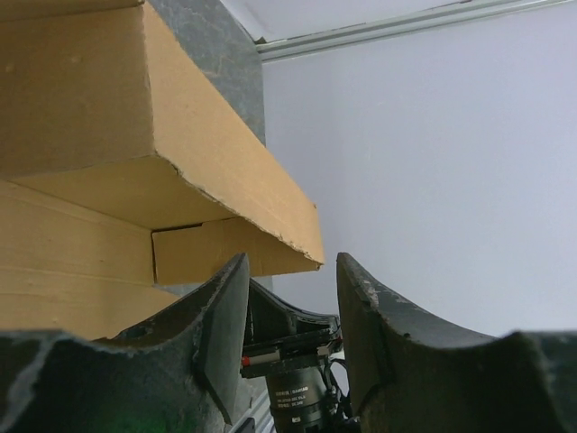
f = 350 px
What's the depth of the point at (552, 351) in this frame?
33 millimeters.
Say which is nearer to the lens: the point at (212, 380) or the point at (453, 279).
The point at (212, 380).
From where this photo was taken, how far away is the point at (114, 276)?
331 millimeters.
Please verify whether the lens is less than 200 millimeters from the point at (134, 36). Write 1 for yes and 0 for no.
1
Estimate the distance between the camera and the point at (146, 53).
121 millimeters.
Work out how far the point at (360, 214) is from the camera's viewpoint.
760 millimeters.
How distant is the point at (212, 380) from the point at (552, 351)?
71 millimeters.
